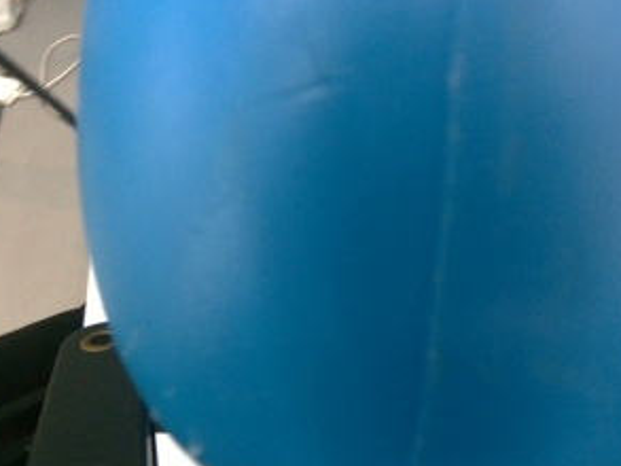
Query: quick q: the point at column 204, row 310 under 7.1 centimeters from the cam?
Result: Yep
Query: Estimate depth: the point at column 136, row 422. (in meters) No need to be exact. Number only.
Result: 0.06
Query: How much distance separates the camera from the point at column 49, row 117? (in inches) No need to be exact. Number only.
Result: 58
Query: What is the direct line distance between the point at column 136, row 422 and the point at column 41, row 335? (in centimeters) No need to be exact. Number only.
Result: 45
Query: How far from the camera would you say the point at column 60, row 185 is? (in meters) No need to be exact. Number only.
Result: 1.29
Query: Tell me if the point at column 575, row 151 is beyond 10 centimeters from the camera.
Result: Nope
